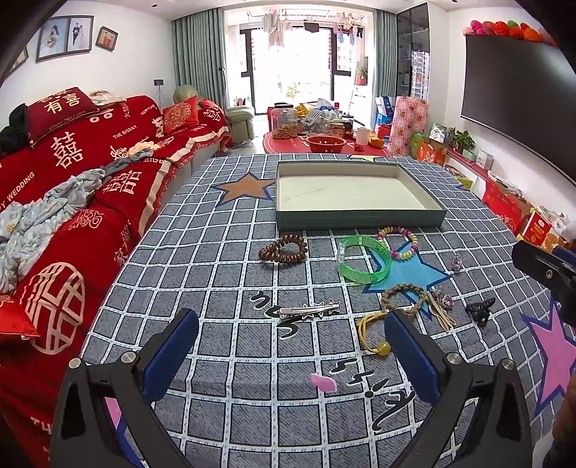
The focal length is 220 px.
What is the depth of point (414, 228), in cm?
32.8
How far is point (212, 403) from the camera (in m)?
0.15
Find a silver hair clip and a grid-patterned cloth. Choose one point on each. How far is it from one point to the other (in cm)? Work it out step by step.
Silver hair clip: at (320, 309), depth ≈ 22.2 cm
Grid-patterned cloth: at (241, 402), depth ≈ 15.1 cm
Gap across the image ≈ 9.9 cm
Depth gap = 22.2 − 15.1 = 7.1 cm
Distance = √(gap across the image² + depth gap²) = √(9.9² + 7.1²) = 12.2 cm
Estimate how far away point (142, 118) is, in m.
1.46
